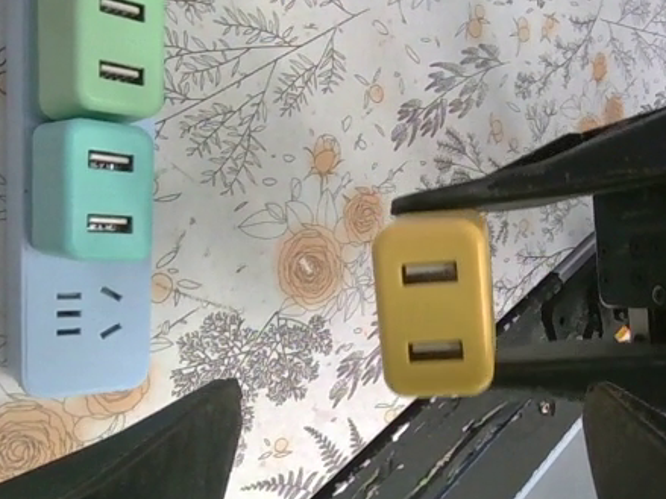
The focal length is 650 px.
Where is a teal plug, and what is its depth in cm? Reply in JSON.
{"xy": [94, 155], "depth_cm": 18.4}
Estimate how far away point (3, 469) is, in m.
0.242
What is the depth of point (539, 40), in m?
0.431
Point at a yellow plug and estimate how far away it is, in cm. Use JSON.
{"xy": [434, 246], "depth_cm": 14.7}
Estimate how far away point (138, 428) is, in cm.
10.5
